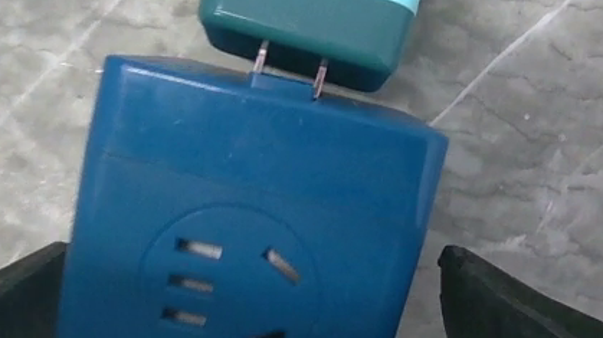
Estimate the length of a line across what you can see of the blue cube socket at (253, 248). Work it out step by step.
Actual span ≈ 5.7 cm
Edges: (78, 206), (409, 286)
Span in pixels = √((409 - 78)² + (286 - 206)²) = 341 px
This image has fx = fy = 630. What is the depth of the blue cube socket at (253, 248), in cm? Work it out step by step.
Depth = focal length × actual span / span in pixels = 630 × 5.7 / 341 = 10.5 cm
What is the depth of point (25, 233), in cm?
17.0
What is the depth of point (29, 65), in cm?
16.0
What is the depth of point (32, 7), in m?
0.157
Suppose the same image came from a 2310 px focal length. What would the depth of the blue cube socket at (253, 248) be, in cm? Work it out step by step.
Depth = focal length × actual span / span in pixels = 2310 × 5.7 / 341 = 38.6 cm
